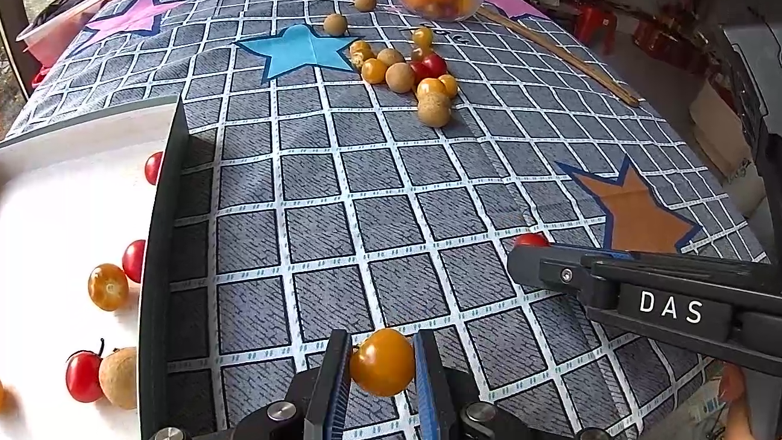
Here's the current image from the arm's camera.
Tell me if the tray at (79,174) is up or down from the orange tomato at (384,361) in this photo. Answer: up
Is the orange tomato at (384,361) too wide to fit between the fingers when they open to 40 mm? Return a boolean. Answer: False
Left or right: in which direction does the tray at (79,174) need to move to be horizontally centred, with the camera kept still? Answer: right
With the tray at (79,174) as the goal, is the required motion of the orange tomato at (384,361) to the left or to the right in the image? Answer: left
